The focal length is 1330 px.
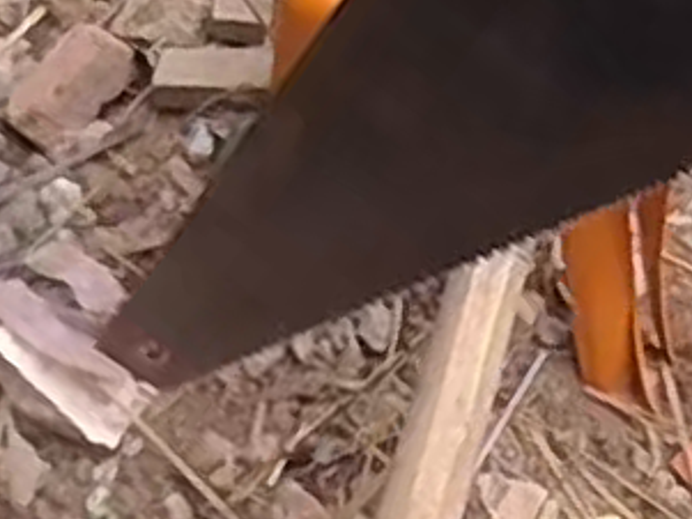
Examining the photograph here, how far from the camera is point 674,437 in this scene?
817mm

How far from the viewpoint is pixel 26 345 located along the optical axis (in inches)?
32.79

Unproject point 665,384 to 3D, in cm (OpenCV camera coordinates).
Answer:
(20.6, 8.1, 84.2)

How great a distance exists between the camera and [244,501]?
79.3 centimetres

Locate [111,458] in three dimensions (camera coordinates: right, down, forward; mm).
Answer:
(-137, 118, 833)

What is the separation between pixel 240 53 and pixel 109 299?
20.3cm

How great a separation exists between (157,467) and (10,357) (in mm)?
109

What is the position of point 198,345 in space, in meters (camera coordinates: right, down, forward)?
(-0.055, 0.033, 0.526)

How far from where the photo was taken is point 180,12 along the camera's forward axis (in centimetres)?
99.3

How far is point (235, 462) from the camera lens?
815mm

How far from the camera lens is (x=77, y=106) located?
0.97 metres

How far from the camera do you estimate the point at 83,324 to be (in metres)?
0.85

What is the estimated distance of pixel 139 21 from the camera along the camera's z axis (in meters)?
0.99

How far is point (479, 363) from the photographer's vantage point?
655 mm

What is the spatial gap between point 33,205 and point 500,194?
615 millimetres
